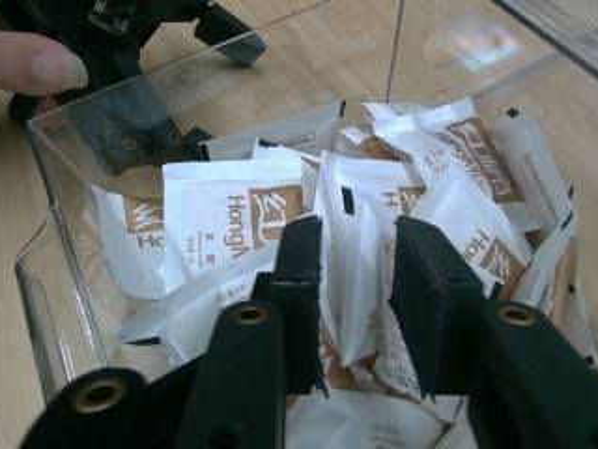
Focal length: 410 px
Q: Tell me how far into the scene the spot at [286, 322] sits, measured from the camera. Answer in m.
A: Approximately 0.075m.
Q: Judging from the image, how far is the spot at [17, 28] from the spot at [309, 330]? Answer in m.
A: Around 0.188m, point to point.
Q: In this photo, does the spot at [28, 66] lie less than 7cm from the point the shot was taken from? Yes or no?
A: no
